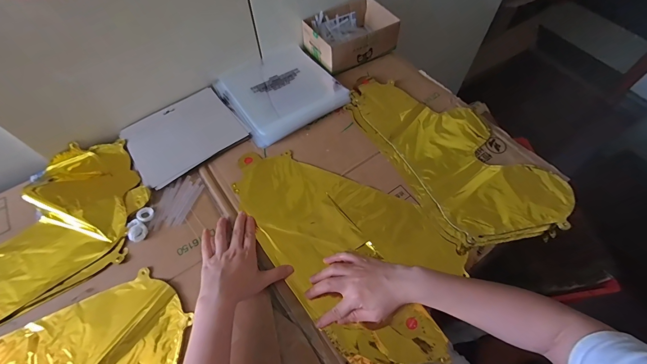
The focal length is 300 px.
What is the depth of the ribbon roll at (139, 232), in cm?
48.7
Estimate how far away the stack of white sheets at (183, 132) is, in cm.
58.6
